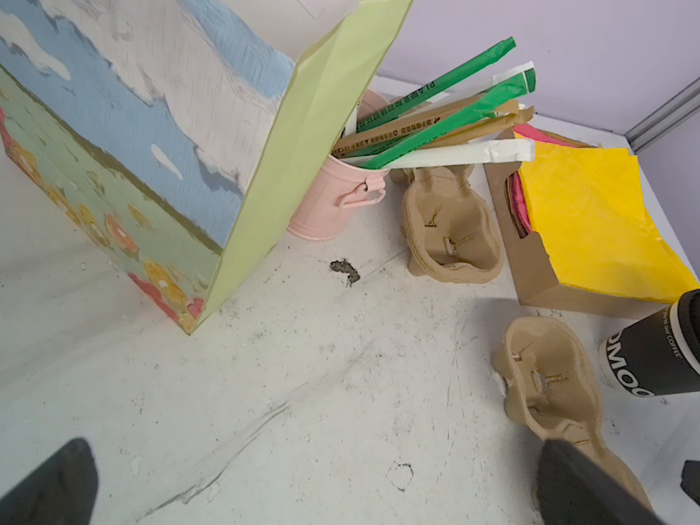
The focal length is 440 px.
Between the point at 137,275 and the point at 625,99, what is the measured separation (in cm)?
79.6

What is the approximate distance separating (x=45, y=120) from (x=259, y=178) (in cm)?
16.7

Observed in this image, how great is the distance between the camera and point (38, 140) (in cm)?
27.8

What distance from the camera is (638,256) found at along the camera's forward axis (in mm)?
570

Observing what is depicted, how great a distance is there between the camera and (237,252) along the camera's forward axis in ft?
0.853

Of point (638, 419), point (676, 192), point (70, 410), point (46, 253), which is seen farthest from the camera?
point (676, 192)

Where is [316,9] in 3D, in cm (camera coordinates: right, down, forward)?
(-1.9, -13.0, 23.0)

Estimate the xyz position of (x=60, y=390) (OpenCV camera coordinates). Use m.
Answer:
(-0.199, 0.081, 0.301)

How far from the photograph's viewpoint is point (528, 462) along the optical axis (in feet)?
1.447

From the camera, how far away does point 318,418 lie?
1.213 ft

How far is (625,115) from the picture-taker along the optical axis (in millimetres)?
786

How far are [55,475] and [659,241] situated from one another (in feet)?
2.237

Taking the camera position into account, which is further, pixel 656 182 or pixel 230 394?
pixel 656 182

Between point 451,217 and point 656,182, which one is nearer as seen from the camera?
point 451,217

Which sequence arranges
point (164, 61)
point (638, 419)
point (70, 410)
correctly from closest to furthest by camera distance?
point (164, 61) < point (70, 410) < point (638, 419)

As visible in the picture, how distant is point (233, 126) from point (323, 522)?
28.8 centimetres

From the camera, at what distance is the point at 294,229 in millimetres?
418

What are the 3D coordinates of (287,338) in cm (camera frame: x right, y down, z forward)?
(-5.5, 5.9, 38.5)

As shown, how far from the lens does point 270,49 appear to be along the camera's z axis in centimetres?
13.2

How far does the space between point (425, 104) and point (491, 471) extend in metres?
0.306

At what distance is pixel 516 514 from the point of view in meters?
0.414

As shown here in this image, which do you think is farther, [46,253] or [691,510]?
[691,510]

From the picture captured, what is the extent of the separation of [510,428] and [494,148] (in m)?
0.271
